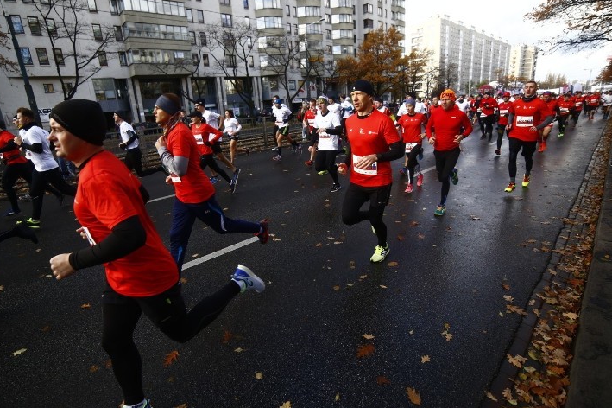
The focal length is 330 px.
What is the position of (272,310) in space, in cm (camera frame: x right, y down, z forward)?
(-37, 116, 358)

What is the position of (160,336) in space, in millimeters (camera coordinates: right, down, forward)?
(-1461, 1330, 3246)

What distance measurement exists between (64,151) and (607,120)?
32458 millimetres

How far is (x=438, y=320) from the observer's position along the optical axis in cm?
336

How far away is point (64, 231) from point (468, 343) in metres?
7.16

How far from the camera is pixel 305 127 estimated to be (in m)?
16.0

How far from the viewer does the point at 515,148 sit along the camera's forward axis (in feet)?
24.1

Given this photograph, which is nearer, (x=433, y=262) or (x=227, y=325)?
(x=227, y=325)

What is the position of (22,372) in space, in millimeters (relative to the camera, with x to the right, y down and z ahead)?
(-2525, 1495, 2819)

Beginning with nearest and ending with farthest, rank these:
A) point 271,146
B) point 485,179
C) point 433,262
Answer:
point 433,262 → point 485,179 → point 271,146

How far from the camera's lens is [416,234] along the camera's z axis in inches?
216

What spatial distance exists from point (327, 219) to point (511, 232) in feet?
9.87

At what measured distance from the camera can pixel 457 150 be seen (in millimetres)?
6283

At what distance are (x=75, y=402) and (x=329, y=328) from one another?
2197 mm

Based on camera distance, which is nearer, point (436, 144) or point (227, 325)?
point (227, 325)

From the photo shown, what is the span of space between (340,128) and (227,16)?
46931 millimetres

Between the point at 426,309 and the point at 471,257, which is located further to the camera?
the point at 471,257

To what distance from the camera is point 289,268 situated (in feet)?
14.8

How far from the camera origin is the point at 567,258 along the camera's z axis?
4.49 meters

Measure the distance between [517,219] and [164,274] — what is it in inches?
238

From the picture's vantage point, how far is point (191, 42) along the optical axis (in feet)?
132

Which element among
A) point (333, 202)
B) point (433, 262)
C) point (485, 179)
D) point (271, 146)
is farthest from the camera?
point (271, 146)

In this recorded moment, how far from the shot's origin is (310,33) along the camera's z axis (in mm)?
53001
